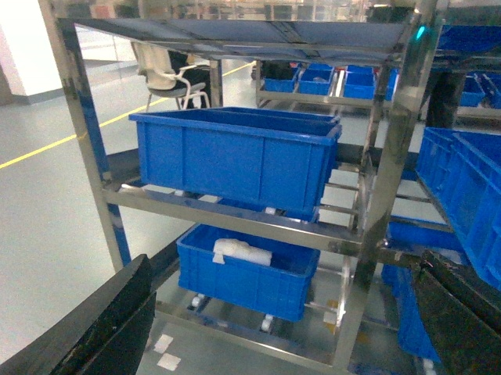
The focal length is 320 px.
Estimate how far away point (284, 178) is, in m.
0.685
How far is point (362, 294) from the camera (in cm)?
68.0
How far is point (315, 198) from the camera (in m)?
0.680
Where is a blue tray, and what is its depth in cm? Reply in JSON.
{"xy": [274, 289], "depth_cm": 93.1}
